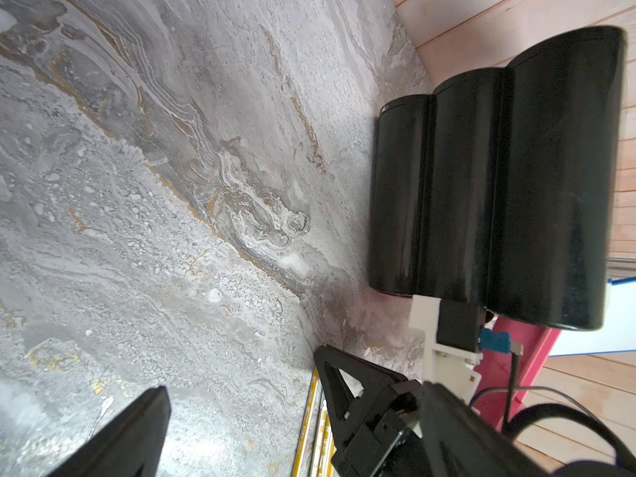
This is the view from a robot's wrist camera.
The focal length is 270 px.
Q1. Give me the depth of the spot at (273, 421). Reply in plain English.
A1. Looking through the camera, the spot at (273, 421) is about 23.5 centimeters away.

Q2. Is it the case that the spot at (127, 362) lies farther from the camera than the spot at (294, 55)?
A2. No.

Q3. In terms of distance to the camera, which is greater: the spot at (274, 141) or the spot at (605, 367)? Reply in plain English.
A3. Of the pair the spot at (274, 141) and the spot at (605, 367), the one farther out is the spot at (605, 367).

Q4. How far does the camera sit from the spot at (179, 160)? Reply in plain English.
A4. Measured from the camera, the spot at (179, 160) is 17.3 centimeters away.

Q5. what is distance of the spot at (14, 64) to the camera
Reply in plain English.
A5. Along the camera's viewing axis, the spot at (14, 64) is 11.8 centimeters out.

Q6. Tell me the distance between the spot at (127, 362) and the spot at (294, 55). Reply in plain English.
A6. In the real scene, the spot at (127, 362) and the spot at (294, 55) are separated by 25.7 centimeters, point to point.

